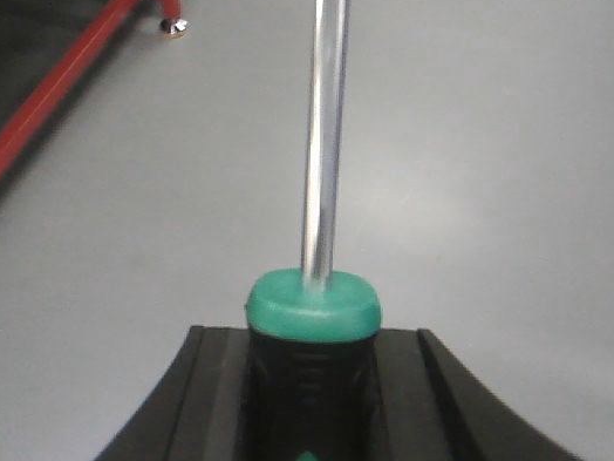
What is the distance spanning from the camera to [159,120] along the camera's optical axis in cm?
154.4

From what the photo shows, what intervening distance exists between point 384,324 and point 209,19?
110.5 centimetres

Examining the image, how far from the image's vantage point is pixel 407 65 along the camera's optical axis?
1702 mm

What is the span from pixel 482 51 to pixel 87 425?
4.791 ft

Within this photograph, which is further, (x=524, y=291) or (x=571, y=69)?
(x=571, y=69)

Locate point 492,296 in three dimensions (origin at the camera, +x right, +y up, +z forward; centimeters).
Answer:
(41.4, -14.6, 129.3)

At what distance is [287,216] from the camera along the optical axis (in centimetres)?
138.7

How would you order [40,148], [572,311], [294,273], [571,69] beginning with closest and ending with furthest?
[294,273] → [572,311] → [40,148] → [571,69]

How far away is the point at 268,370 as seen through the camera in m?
0.110

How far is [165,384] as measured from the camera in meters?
0.108

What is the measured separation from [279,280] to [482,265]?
1287 mm

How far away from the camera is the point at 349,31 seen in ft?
5.428

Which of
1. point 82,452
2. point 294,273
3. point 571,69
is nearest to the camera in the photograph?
point 294,273

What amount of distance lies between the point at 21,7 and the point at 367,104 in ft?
3.579

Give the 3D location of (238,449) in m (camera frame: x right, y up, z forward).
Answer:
(-0.011, -0.035, 0.094)

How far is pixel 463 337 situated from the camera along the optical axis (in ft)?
4.050

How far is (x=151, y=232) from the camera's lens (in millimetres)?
1350

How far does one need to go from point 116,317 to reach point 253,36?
94.6 cm

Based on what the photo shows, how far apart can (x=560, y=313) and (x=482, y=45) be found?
898mm

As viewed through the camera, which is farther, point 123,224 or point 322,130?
point 123,224

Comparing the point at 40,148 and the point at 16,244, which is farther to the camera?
the point at 40,148

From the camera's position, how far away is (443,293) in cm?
129.1

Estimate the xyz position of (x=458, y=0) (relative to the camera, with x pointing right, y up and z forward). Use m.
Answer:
(0.496, 0.753, 1.883)
